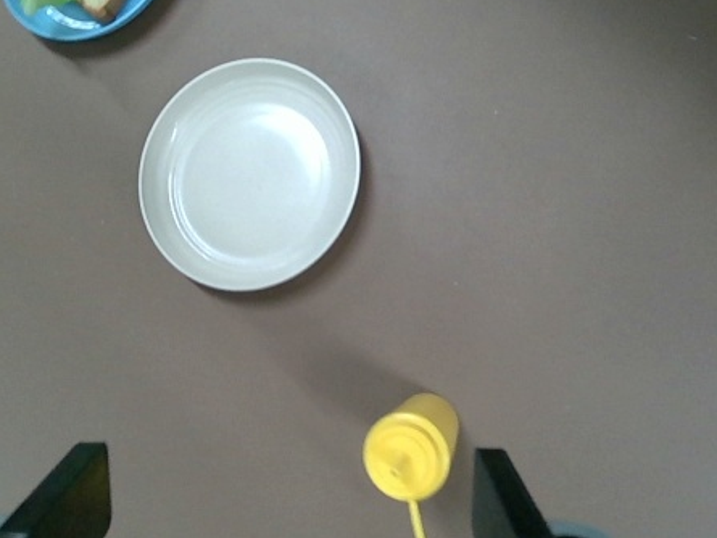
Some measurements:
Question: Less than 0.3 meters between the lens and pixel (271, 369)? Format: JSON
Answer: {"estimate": false}

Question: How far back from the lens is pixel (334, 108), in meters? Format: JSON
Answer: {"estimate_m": 0.509}

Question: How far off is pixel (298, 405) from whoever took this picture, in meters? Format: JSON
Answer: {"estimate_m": 0.515}

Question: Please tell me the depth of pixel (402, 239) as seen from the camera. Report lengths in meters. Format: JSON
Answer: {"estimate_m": 0.509}

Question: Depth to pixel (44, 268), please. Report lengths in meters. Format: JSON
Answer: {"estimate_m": 0.579}

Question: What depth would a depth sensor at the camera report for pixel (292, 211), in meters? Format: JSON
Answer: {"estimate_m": 0.524}

